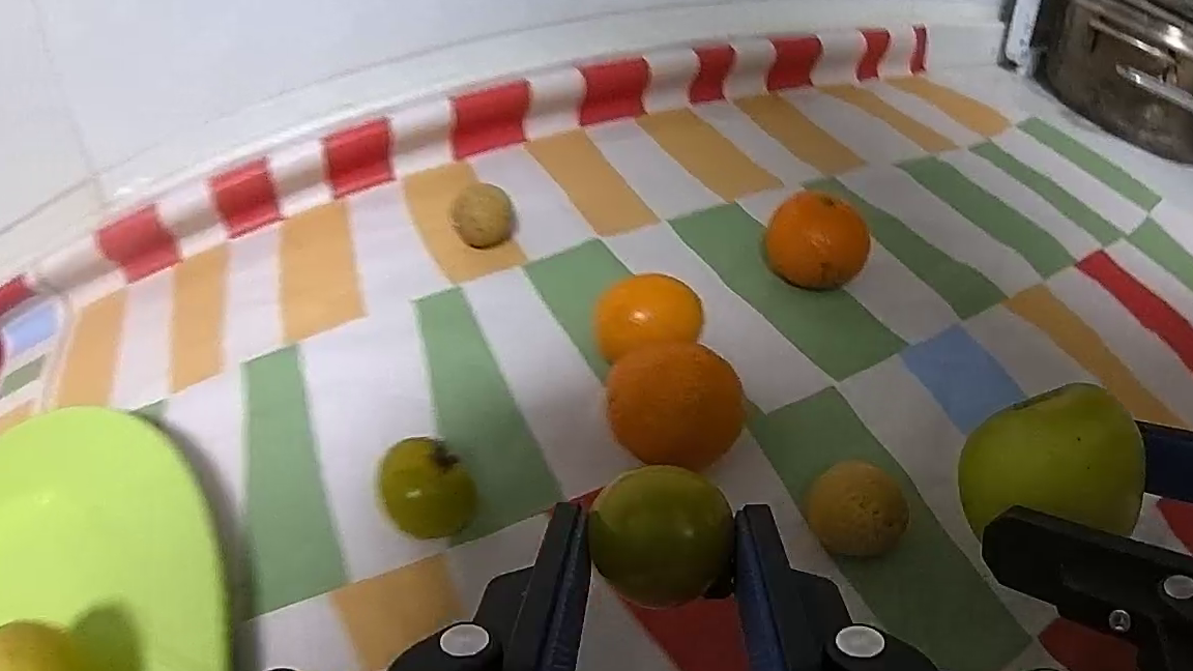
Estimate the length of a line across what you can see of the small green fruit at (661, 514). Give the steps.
True size ~ 2.9 cm
Edge pixels: (661, 465), (661, 607)
Size in the image = 607 - 465 = 142 px
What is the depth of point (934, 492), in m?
0.186
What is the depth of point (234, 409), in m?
0.204
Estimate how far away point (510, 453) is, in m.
0.196
